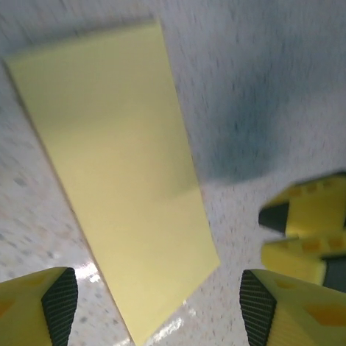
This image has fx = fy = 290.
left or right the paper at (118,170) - left
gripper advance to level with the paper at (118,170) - 86 millimetres
